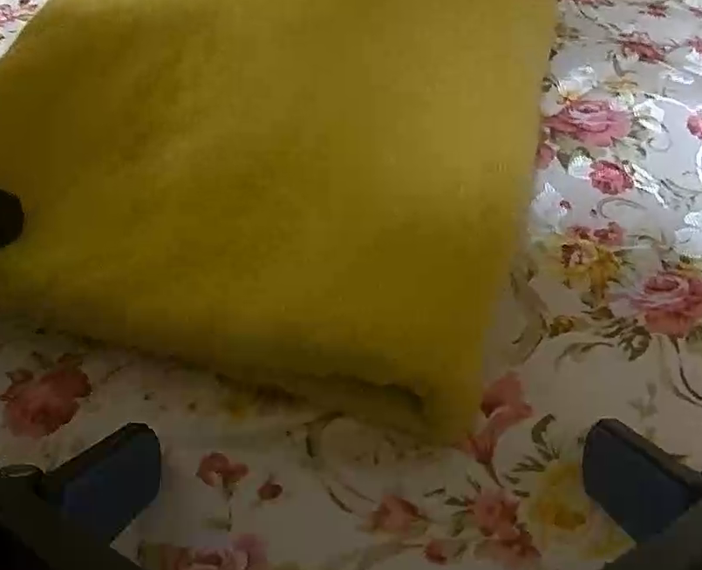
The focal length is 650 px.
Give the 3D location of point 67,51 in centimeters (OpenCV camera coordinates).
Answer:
(-10.5, -8.6, 21.4)

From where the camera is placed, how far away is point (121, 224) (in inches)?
6.95

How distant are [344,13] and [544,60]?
0.246ft

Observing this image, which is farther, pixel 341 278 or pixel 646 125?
pixel 646 125

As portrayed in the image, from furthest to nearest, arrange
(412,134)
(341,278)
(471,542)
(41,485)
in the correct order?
(412,134) → (341,278) → (471,542) → (41,485)

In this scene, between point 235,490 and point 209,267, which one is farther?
point 209,267

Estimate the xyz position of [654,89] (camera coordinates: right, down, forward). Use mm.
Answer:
(126, -82, 242)

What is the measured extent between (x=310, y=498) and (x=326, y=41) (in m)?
0.152

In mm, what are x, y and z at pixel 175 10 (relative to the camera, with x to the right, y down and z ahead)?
(-70, -108, 235)

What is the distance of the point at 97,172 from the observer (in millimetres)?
189

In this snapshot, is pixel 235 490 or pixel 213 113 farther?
pixel 213 113

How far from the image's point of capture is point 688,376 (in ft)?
0.514

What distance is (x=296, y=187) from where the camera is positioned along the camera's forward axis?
17.6 cm

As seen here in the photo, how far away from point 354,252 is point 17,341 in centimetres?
10.1

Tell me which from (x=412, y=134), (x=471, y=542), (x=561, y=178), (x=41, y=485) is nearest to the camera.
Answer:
(x=41, y=485)

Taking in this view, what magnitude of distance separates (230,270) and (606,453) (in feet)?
0.325

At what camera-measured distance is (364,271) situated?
0.157 meters

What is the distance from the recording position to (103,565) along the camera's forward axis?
0.066 metres

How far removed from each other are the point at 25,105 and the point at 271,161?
0.305ft

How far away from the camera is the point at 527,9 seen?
223mm

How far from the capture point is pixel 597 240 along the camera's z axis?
18.8 cm

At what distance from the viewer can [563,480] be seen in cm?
14.1
